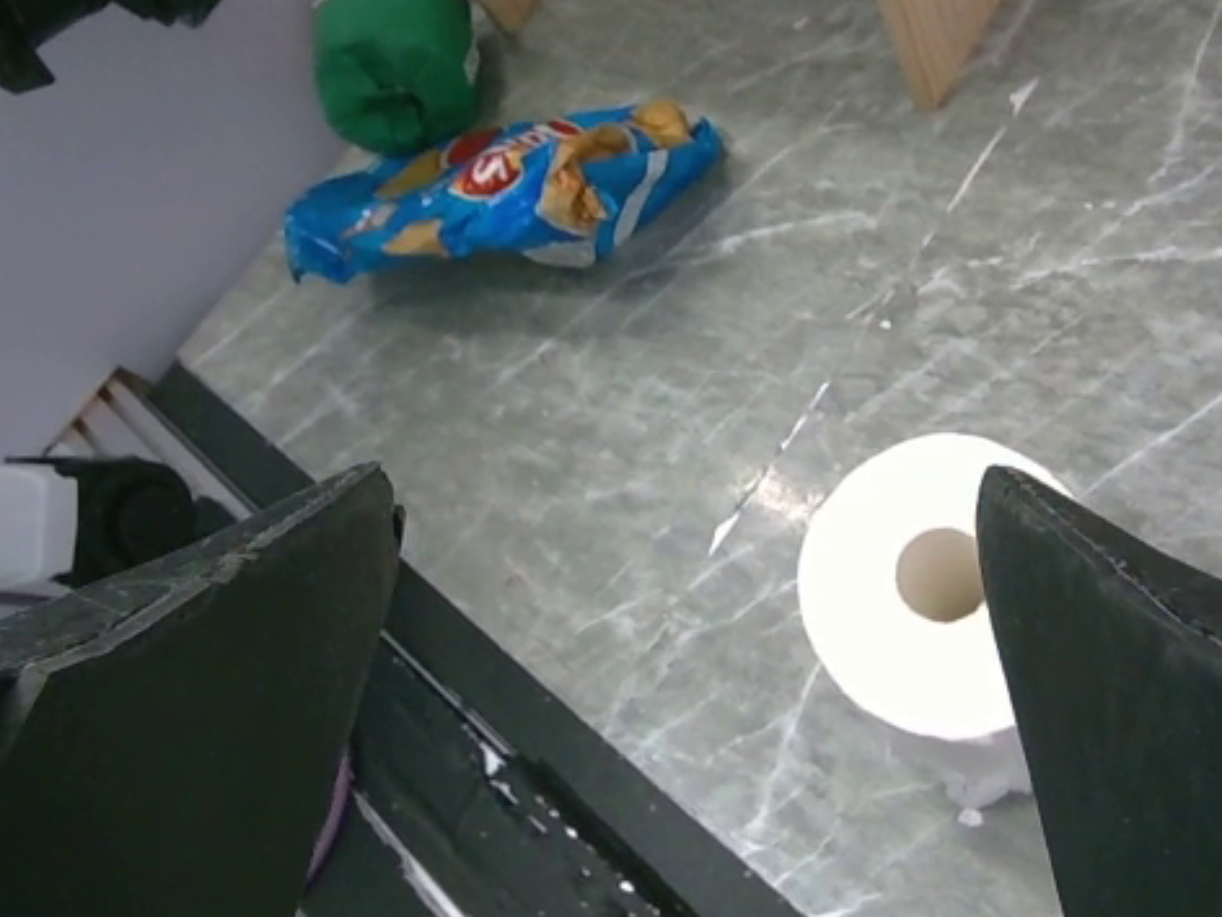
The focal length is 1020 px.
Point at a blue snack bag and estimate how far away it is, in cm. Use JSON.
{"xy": [552, 190], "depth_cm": 54.4}
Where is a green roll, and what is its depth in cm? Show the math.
Position in the image: (397, 60)
Edge pixels: (317, 58), (475, 48)
Span in pixels = √((475 − 317)² + (58 − 48)²) = 158 px
True span ≈ 11.1 cm
Depth = focal length × true span / span in pixels = 1020 × 11.1 / 158 = 71.7 cm
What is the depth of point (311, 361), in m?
0.722
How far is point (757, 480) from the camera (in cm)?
52.8
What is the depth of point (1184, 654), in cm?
8.2
